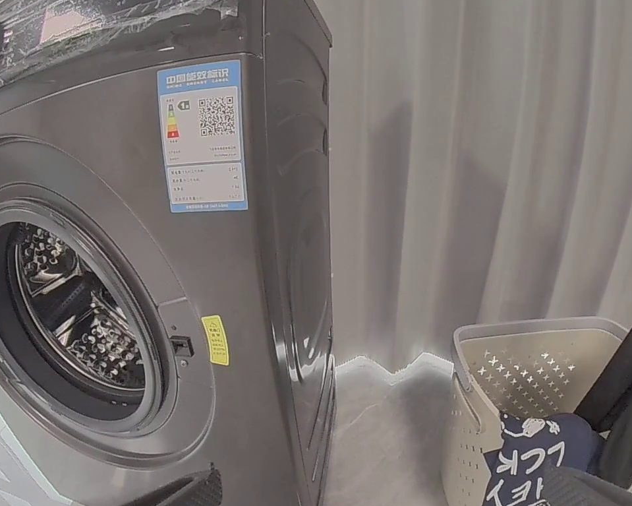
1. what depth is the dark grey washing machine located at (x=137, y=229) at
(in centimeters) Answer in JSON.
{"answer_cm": 29.6}
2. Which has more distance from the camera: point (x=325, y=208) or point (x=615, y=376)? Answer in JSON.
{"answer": "point (x=325, y=208)"}
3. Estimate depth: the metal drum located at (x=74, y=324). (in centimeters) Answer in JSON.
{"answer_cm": 63.2}
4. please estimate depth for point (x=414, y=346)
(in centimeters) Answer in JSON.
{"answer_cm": 96.6}
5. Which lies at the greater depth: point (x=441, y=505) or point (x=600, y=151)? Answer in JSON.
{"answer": "point (x=600, y=151)"}
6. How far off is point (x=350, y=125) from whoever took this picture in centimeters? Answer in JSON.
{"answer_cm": 78.5}
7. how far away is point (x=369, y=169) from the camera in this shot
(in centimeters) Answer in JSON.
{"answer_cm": 83.5}
